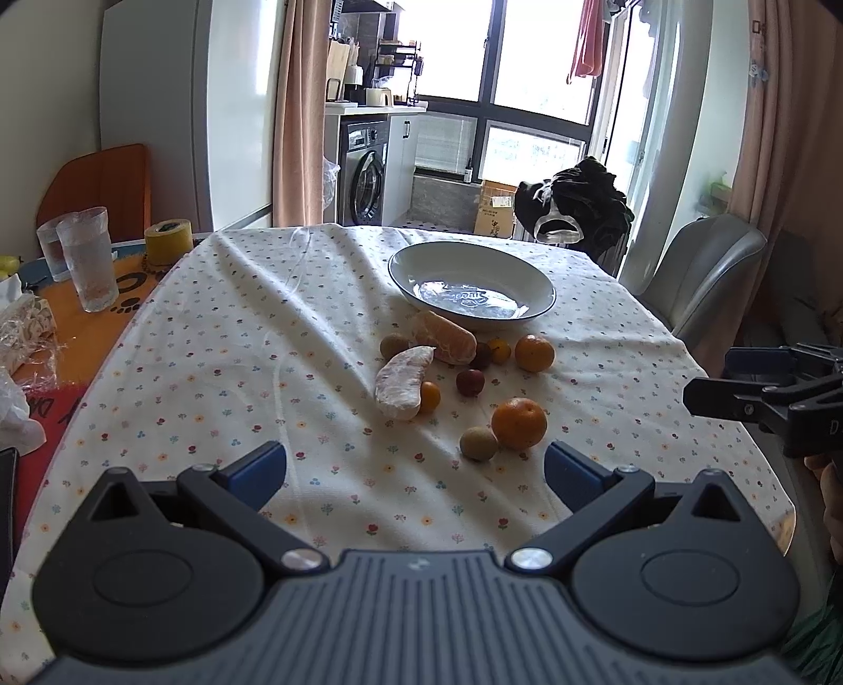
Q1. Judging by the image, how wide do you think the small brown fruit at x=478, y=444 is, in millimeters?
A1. 30 mm

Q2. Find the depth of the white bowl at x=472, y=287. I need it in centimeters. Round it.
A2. 51 cm

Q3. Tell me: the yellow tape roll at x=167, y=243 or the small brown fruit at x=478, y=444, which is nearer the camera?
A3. the small brown fruit

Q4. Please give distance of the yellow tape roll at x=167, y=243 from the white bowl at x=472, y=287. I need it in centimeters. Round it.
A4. 46 cm

